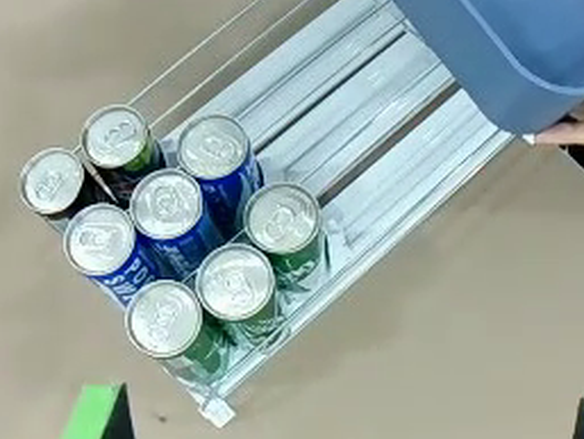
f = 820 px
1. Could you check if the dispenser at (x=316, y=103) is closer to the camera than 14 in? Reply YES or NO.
NO
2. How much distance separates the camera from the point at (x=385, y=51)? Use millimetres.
about 738 mm
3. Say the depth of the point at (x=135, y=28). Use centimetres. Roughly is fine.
about 78 cm
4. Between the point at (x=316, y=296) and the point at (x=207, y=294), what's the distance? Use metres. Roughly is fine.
about 0.15 m
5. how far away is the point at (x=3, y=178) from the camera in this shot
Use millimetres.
about 740 mm
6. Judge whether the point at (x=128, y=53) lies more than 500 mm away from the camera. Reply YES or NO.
YES
